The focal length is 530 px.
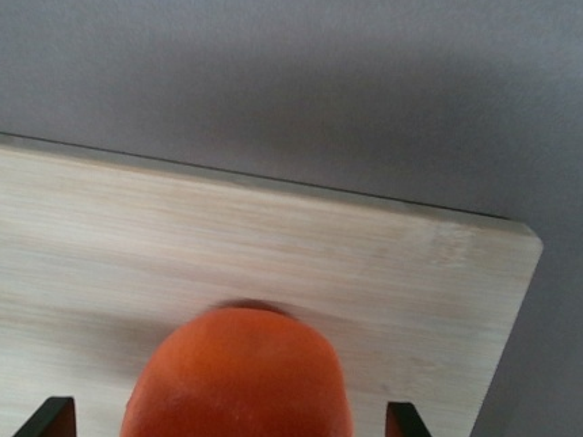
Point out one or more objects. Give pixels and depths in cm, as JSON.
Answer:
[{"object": "board", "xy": [31, 253], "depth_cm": 17.8}, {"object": "orange", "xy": [235, 421], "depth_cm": 14.2}]

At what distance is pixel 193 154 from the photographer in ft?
0.600

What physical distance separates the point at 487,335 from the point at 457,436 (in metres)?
0.047

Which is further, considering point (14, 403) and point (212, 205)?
point (14, 403)

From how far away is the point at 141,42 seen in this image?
0.557 feet

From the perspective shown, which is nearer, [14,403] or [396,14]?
[396,14]

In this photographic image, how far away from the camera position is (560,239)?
0.197 meters

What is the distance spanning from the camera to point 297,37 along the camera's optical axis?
17.0 cm

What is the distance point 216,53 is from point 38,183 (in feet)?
0.239

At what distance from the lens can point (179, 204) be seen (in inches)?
6.84

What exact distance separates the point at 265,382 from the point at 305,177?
7.3cm

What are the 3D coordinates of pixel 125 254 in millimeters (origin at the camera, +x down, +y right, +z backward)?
(12, -58, -179)

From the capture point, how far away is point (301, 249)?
18.0cm

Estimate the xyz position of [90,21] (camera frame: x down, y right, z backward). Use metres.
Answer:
(-0.064, -0.065, -0.167)

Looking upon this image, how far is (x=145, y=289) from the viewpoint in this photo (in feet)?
0.604

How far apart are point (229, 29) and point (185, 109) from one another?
0.030m

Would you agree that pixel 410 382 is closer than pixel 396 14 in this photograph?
No

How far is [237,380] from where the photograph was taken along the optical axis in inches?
5.77
